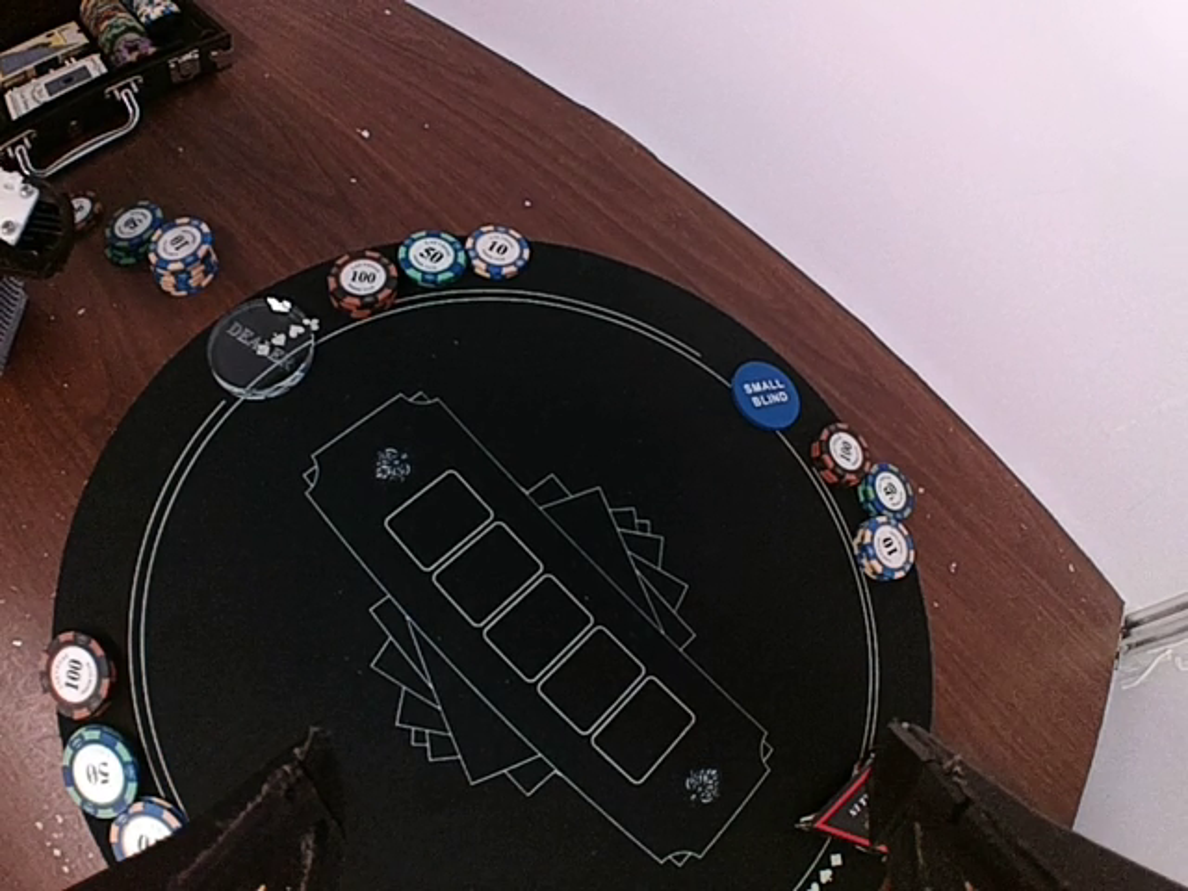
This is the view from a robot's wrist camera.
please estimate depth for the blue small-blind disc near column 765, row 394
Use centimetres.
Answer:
39.2
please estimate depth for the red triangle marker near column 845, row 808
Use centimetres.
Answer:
27.5
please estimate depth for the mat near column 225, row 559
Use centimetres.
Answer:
25.5
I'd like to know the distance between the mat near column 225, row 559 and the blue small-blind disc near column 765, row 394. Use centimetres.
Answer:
32.3
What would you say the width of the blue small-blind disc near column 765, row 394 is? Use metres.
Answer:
0.051
